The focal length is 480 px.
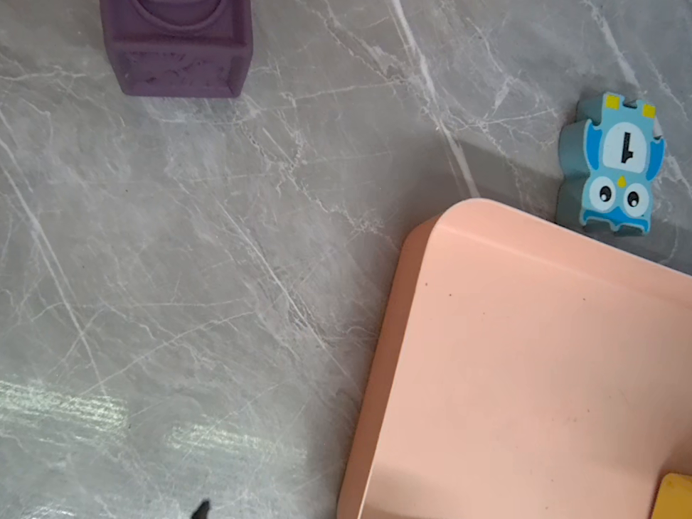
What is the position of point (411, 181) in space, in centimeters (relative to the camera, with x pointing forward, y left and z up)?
(26.4, -3.3, 3.8)

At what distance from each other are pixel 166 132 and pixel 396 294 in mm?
136

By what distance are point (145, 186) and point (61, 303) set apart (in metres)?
0.064

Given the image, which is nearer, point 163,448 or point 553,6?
point 163,448

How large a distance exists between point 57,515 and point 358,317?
0.171m

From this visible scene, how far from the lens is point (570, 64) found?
29.6 cm

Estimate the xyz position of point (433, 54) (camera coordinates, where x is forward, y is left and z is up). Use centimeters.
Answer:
(26.7, -4.4, 10.2)

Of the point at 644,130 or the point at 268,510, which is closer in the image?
the point at 268,510

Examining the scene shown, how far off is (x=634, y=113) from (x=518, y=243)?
0.311ft

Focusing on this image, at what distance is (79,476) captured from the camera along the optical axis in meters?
0.210

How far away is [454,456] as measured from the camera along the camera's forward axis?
273 mm

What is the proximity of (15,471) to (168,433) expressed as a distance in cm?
6.9

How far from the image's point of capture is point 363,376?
0.841 ft

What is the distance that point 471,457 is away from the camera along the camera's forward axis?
10.87 inches

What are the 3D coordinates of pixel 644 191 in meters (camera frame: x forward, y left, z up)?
(0.290, -0.165, 0.035)

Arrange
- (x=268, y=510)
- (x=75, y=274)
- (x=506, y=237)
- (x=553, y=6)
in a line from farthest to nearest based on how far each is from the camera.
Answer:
(x=553, y=6)
(x=506, y=237)
(x=268, y=510)
(x=75, y=274)

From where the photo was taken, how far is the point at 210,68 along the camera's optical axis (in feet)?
0.643

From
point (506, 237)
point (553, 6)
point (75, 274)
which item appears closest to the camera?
point (75, 274)

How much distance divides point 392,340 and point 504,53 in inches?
6.43

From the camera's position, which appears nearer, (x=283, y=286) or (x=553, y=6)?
(x=283, y=286)

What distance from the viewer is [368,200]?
10.07 inches

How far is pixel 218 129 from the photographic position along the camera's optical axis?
0.230 meters

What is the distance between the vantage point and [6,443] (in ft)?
0.655
